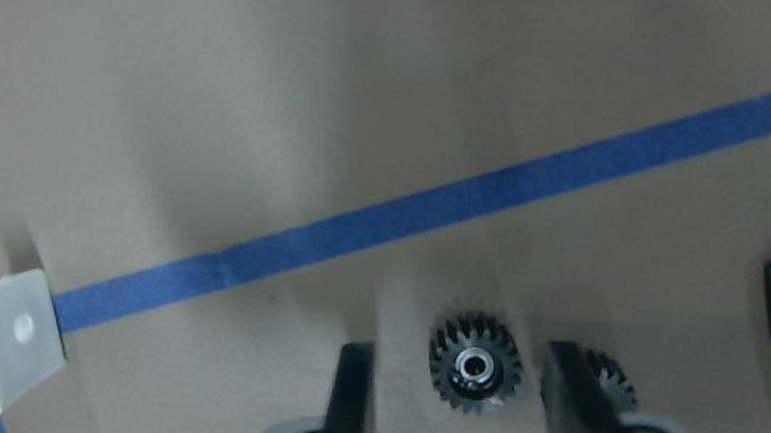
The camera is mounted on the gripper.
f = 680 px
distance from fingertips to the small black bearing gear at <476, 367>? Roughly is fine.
That's about 1 cm.
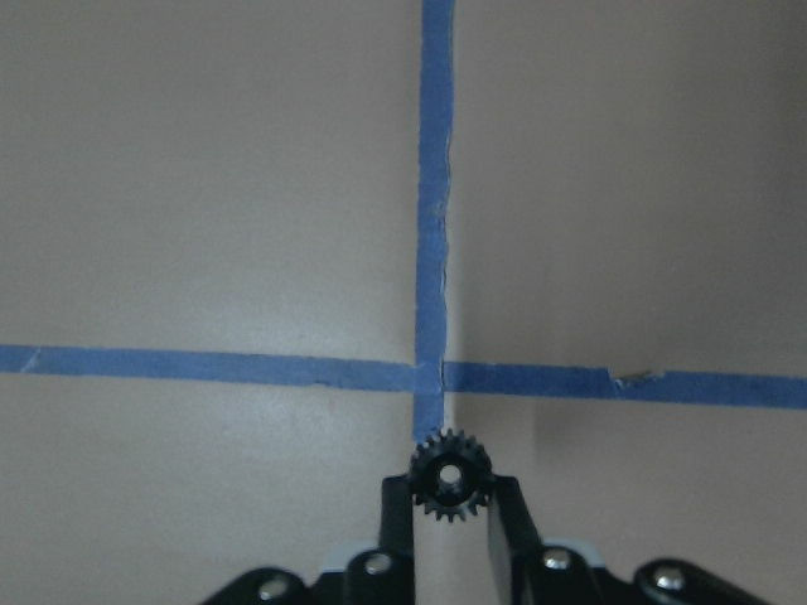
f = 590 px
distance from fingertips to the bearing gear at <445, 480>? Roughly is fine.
That's about 1 cm.
